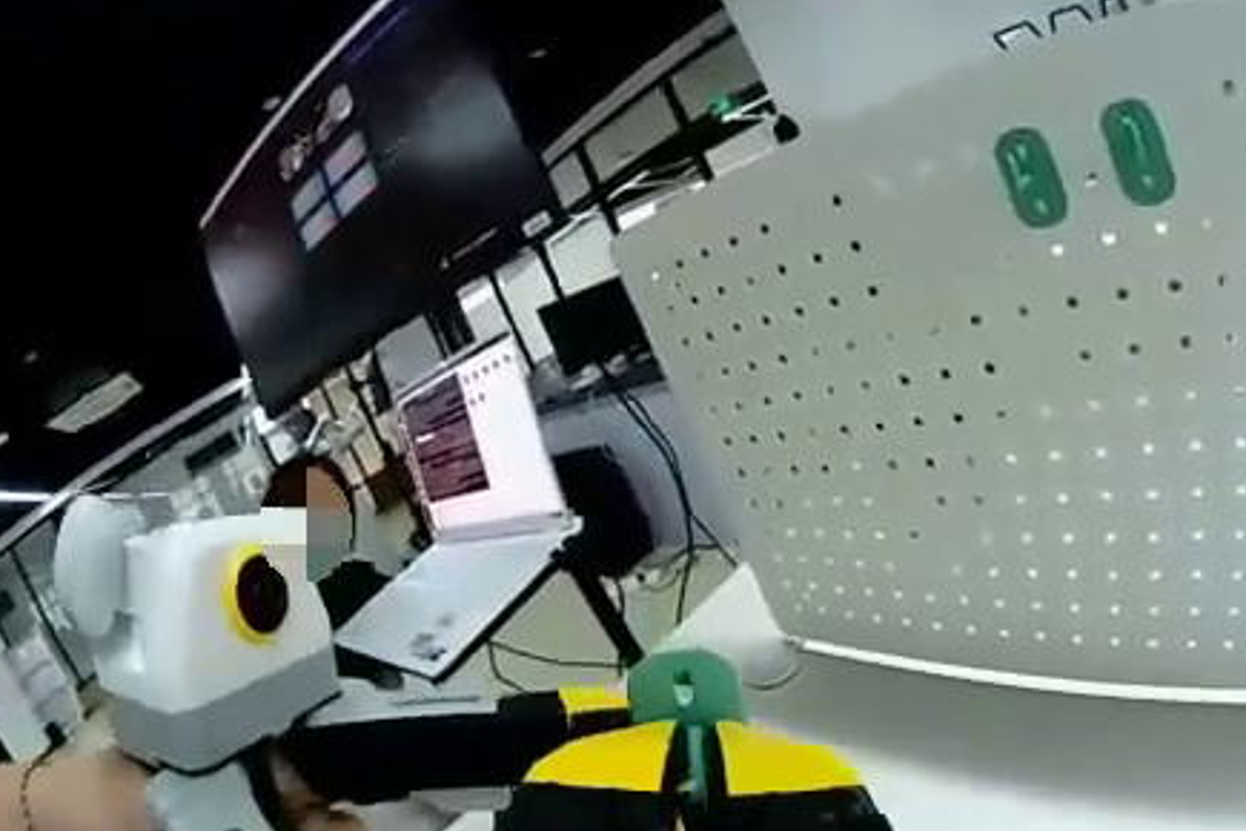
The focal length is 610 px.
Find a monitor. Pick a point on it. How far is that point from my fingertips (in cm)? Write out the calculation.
Where the fingertips would meet: at (737, 688), depth ≈ 12.8 cm
Monitor: at (588, 325), depth ≈ 286.9 cm
Ahead = object depth - fingertip depth = 286.9 - 12.8 = 274.1 cm
Right of the fingertips ≈ -48.8 cm
Down from the fingertips ≈ -61.6 cm
Total distance = sqrt(ahead^2 + right^2 + down^2) = sqrt(274.1^2 + (-48.8)^2 + (-61.6)^2) = 285.1 cm
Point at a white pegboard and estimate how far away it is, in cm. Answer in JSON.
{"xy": [1098, 531], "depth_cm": 26.9}
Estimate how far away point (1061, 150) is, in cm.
20.0
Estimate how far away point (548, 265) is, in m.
4.885
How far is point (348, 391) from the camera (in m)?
3.882
